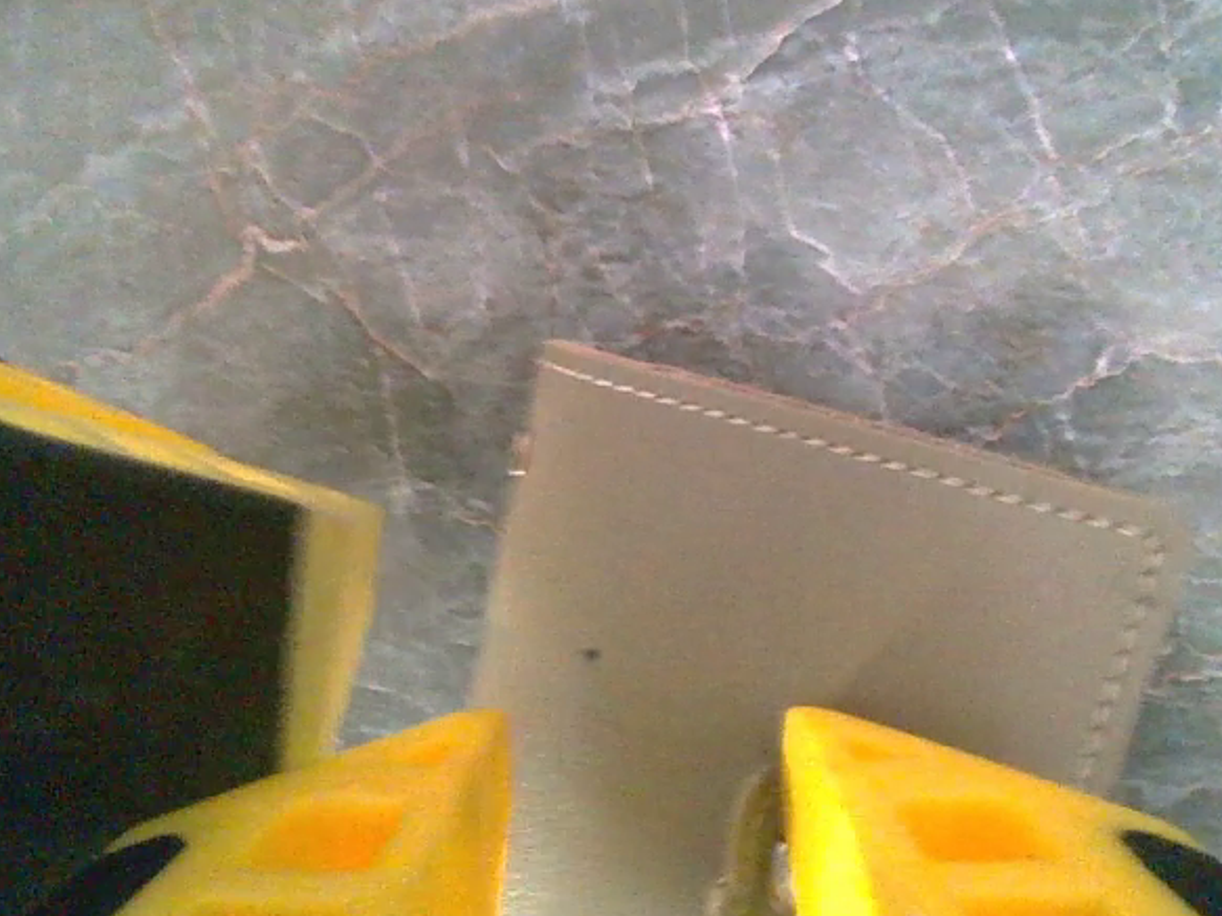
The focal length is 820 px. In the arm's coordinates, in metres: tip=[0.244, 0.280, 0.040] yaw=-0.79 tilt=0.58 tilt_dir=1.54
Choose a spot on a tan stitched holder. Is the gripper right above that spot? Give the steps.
Tan stitched holder: pixel (728, 554)
Spot straight below the gripper: (676, 720)
Error right in the picture ~ 0.006 m
Error up in the picture ~ 0.021 m
Picture right, in the arm's axes = (cos(yaw), sin(yaw)) = (cos(-0.79), sin(-0.79)) = (0.704, -0.710)
Picture up, in the arm's axes = (-sin(yaw), cos(yaw)) = (0.710, 0.704)
Move = error right * picture right + error up * picture up = 0.006 * (0.704, -0.710) + 0.021 * (0.710, 0.704) = (0.019, 0.011) m
New position = tip + move = (0.244, 0.280) + (0.019, 0.011) = (0.263, 0.291) m
Length of the move = sqrt(0.019**2 + 0.011**2) = 0.022 m
Lined up (within 0.02 m)? 0.022 >= 0.02, so no
